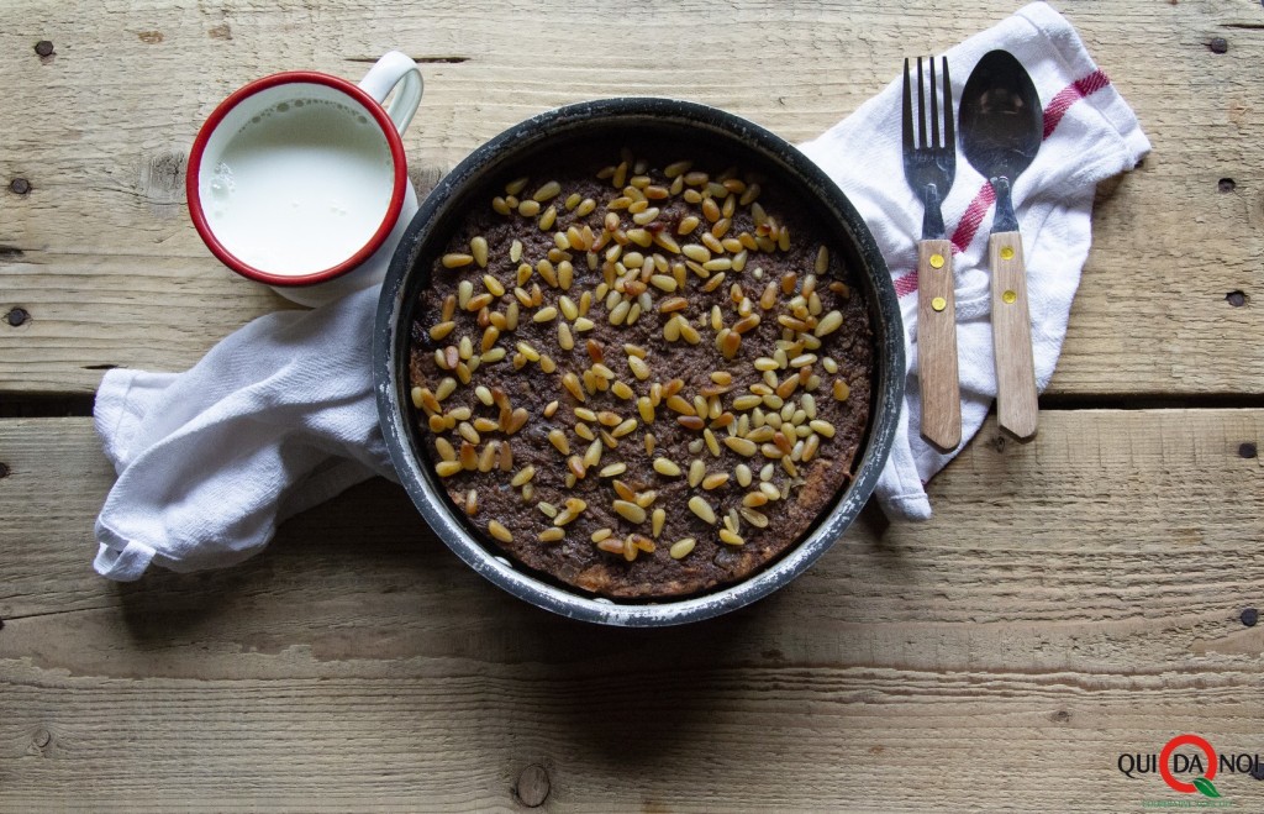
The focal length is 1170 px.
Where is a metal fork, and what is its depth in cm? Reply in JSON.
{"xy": [935, 251], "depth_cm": 58.7}
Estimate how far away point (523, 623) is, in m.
0.623
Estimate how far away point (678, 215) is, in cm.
56.6
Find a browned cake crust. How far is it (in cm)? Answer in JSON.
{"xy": [633, 377], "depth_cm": 56.1}
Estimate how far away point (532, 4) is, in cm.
62.6
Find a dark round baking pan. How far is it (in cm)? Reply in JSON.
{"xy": [620, 127], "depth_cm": 56.8}
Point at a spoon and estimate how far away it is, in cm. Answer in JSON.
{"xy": [1000, 161], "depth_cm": 60.1}
